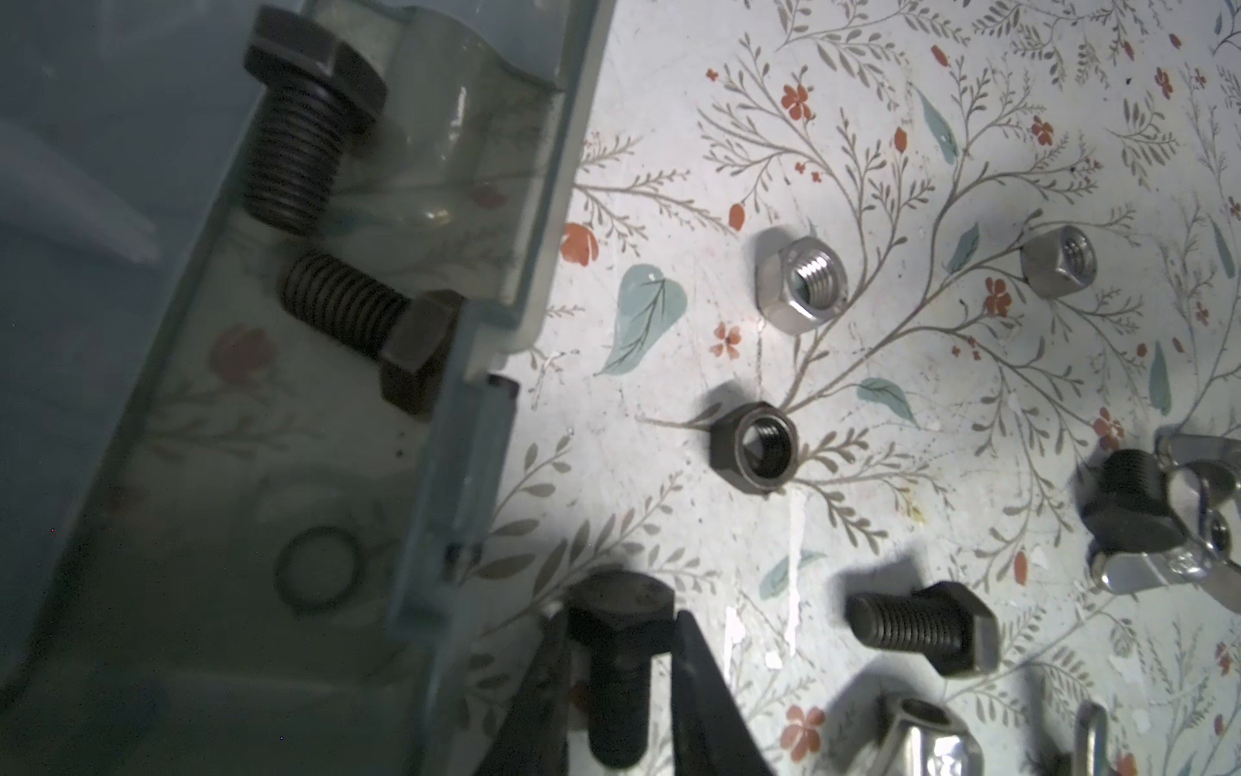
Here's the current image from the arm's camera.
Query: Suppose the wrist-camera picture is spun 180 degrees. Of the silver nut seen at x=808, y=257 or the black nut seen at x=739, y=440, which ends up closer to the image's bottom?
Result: the silver nut
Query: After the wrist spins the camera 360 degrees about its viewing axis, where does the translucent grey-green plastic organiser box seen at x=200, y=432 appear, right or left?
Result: left
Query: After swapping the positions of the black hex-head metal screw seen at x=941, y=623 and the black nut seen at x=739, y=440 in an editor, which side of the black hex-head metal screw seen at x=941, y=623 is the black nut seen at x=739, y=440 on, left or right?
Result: right
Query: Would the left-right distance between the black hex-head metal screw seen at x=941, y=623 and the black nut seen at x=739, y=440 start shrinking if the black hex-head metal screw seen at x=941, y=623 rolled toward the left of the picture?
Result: yes
